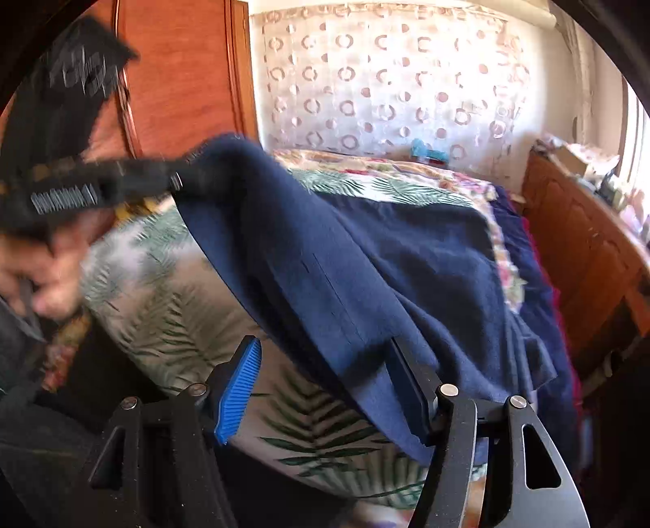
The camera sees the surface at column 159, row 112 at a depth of 71.4 centimeters.
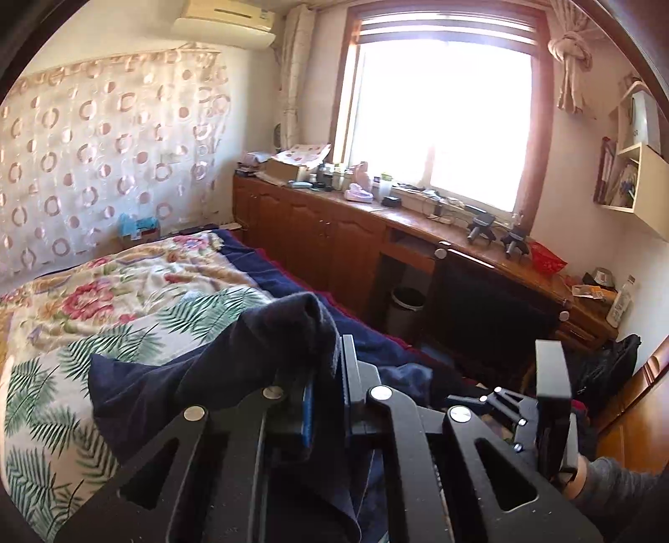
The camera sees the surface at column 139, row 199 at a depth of 144.9 centimeters.
